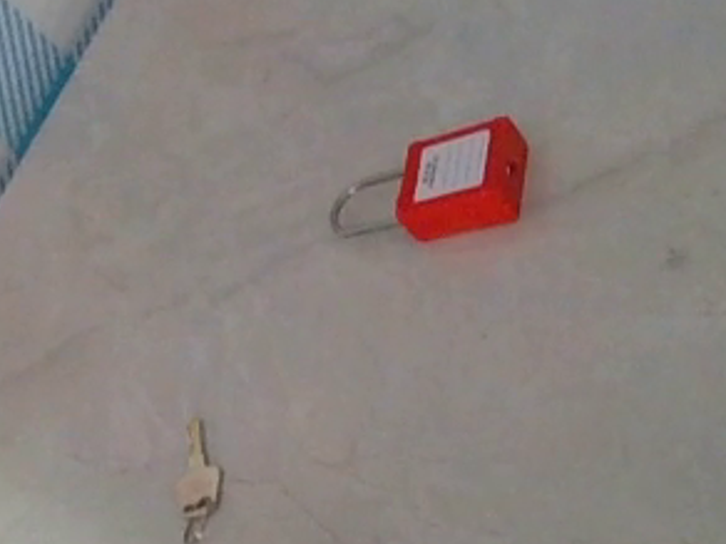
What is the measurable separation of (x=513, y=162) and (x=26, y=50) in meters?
0.476

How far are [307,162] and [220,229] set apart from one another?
5.6 cm

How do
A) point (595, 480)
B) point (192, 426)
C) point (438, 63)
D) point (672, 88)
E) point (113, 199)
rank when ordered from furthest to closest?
point (113, 199)
point (438, 63)
point (192, 426)
point (672, 88)
point (595, 480)

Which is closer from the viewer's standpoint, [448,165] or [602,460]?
[602,460]

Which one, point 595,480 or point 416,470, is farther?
point 416,470

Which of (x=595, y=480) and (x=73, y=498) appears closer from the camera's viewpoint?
(x=595, y=480)

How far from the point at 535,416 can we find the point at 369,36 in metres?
0.251

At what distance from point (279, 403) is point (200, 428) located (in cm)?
4.4

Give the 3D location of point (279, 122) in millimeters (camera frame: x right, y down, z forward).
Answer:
(-44, -76, 519)

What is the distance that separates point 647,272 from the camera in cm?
34.4

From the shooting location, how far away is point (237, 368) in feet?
1.429

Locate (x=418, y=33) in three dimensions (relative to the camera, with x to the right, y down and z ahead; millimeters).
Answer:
(25, -113, 492)

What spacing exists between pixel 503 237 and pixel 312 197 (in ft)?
0.377

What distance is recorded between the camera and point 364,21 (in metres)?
0.526

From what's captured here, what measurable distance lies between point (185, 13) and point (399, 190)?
0.283 m

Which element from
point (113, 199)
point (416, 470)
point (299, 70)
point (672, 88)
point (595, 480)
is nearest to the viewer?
point (595, 480)

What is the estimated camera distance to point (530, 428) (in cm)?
33.5

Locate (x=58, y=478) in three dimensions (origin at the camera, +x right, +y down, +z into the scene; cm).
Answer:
(-15.1, 10.2, 46.5)

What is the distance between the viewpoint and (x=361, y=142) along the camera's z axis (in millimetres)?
471

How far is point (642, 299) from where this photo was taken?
0.339m

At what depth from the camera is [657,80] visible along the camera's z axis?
1.276 ft

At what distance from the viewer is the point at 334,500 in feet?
1.190

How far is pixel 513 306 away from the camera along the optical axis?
0.368m
